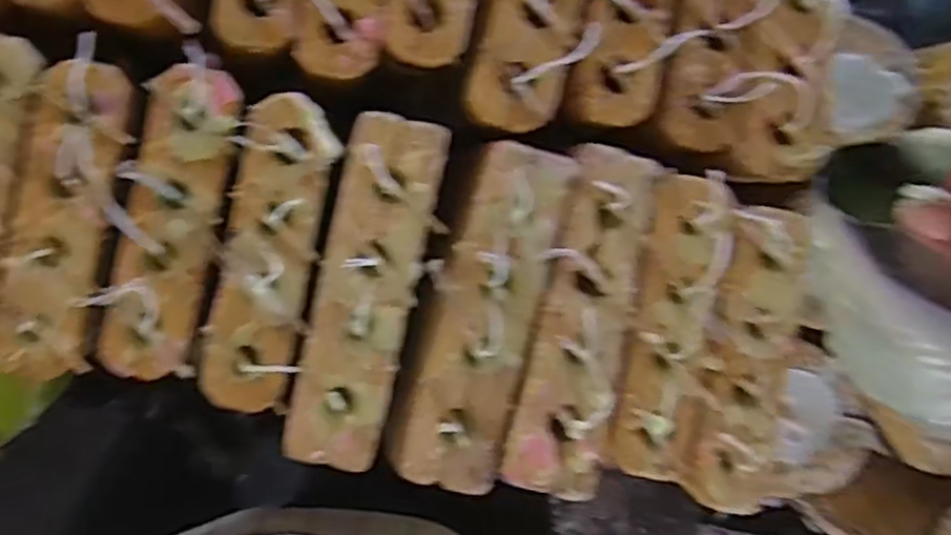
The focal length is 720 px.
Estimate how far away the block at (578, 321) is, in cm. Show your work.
Endpoints: (626, 153), (544, 494)
True span: about 18.4 cm
Span in the image = sqrt((626 - 544)^2 + (494 - 153)^2) = 351 px
Depth = focal length * true span / span in the image = 720 * 18.4 / 351 = 37.7 cm
